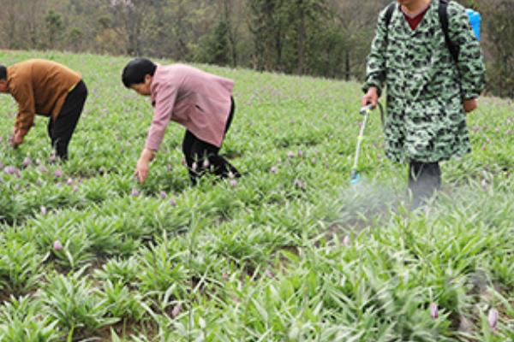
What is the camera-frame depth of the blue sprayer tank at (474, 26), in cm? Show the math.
Opposite edges: (467, 8), (479, 41)
Actual size across the view ≈ 28.0 cm
Size in the image = √((479 − 467)² + (41 − 8)²) = 35 px
Focal length ≈ 430 px
Distance from the camera = focal length × actual size / size in the image = 430 × 28.0 / 35 = 344.0 cm
